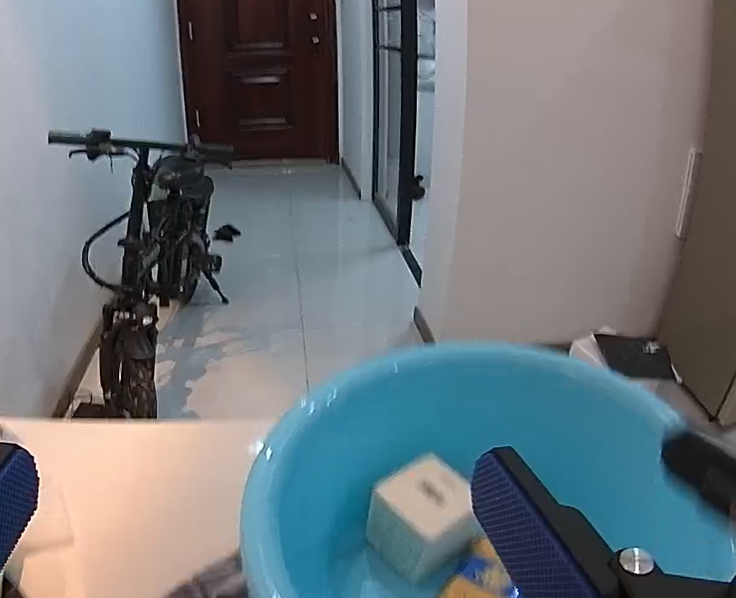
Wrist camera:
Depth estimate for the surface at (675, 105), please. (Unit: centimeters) Estimated at 145cm.
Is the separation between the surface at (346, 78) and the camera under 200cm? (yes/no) No
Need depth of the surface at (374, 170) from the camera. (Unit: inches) Estimated at 123in.
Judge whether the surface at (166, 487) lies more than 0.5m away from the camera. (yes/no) No
